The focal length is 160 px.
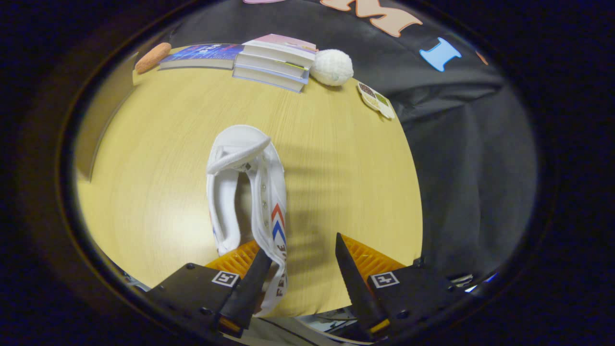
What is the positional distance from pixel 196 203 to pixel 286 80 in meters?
0.31

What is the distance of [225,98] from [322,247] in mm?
337

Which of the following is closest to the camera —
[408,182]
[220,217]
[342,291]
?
[220,217]

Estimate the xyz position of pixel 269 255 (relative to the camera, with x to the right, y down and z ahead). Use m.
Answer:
(-0.035, 0.074, 0.114)

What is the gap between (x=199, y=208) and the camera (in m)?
0.16

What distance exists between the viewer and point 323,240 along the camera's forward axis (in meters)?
0.22

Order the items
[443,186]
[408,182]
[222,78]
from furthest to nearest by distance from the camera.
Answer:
[443,186], [408,182], [222,78]

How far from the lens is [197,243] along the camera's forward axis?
5.66 inches

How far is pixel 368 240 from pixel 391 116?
45.2 cm

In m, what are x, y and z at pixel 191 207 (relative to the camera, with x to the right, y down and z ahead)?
(-0.152, 0.042, 0.156)

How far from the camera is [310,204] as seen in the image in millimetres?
230

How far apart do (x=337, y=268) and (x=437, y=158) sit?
805mm

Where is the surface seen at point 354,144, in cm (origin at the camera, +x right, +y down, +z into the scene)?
(9.1, -8.2, 31.7)

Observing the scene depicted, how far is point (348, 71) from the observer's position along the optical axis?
30.2cm

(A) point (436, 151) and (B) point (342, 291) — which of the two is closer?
(B) point (342, 291)

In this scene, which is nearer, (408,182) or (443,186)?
(408,182)

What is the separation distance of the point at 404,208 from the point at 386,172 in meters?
0.11

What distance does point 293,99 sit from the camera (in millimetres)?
290

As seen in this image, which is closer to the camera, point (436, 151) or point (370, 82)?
point (370, 82)

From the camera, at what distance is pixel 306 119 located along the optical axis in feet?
0.94

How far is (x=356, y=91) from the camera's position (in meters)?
0.43

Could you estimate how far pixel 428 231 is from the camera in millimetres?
504
